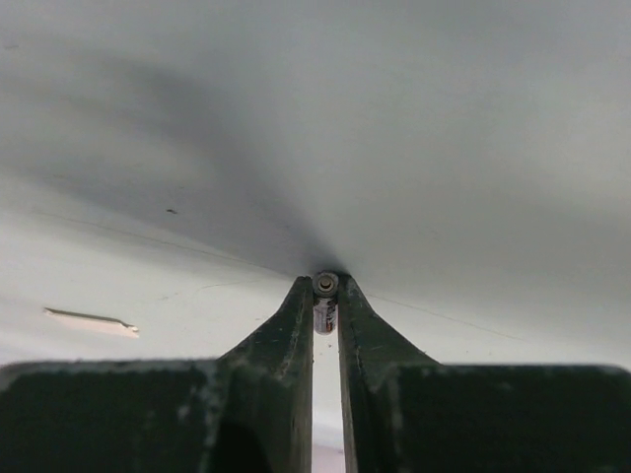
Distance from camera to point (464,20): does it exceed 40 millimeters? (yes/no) yes
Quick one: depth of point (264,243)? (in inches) Its depth is about 5.5 inches.
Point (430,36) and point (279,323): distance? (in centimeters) 6.8 centimeters or so.
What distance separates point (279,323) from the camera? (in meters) About 0.101 meters from the camera.
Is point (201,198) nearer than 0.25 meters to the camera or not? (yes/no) yes
